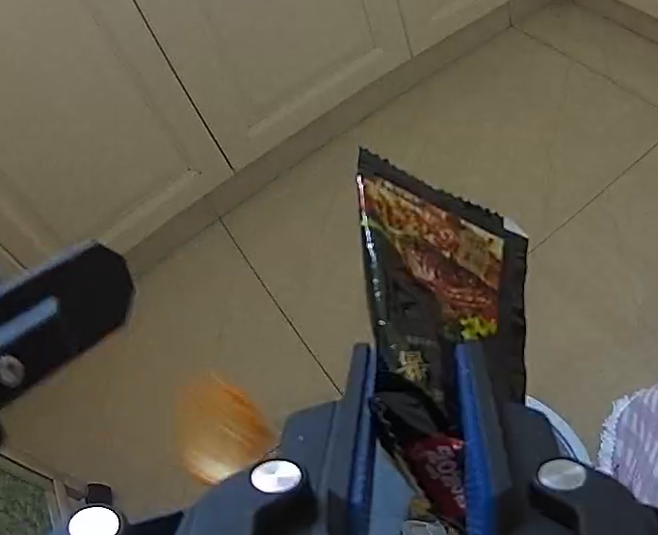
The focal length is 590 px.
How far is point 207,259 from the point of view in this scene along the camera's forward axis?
1.10 meters

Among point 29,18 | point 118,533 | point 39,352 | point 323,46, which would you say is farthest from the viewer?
point 323,46

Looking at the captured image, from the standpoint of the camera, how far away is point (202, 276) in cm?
108.7

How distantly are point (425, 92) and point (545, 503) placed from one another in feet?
3.89

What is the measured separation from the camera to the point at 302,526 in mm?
76

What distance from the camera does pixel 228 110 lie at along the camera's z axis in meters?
1.00

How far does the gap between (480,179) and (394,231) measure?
36.26 inches

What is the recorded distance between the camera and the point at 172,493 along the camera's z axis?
85.9 centimetres

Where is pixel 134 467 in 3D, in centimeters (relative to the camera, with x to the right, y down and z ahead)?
(-32.6, 32.9, 90.5)

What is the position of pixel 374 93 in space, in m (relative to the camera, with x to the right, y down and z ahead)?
(0.087, -0.347, 1.147)

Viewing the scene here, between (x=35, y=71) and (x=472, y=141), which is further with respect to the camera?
(x=472, y=141)

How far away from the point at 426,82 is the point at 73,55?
722 millimetres

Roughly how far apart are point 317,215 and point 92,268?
3.208 ft

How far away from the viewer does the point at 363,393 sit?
0.337ft

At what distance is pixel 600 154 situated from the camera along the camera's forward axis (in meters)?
0.95

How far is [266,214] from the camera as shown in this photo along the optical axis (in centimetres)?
112.1

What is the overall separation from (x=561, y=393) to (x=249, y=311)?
0.52 metres

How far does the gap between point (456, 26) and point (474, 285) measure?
1.14 m

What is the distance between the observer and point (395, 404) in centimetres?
11.4

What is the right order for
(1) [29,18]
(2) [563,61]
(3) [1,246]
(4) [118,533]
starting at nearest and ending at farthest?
(4) [118,533] → (1) [29,18] → (3) [1,246] → (2) [563,61]

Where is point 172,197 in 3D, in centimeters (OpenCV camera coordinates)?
(-28.6, -12.3, 105.2)

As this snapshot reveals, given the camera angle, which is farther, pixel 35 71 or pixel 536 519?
pixel 35 71

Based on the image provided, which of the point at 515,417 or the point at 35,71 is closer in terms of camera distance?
the point at 515,417
